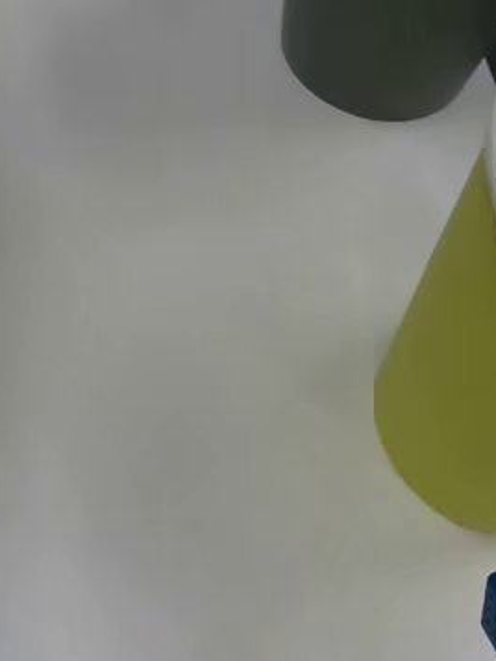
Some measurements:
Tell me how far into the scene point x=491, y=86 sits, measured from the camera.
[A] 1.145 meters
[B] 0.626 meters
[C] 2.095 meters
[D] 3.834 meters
B
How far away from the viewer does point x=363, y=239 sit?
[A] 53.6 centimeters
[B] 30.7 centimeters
A
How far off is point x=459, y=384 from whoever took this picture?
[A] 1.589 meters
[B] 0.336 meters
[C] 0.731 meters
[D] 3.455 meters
B
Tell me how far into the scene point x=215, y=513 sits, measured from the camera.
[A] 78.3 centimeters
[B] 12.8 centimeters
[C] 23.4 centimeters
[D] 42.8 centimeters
D
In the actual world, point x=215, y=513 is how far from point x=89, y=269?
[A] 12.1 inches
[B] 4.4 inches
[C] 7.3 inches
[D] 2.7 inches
C
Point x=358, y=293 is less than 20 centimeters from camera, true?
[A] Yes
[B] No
B
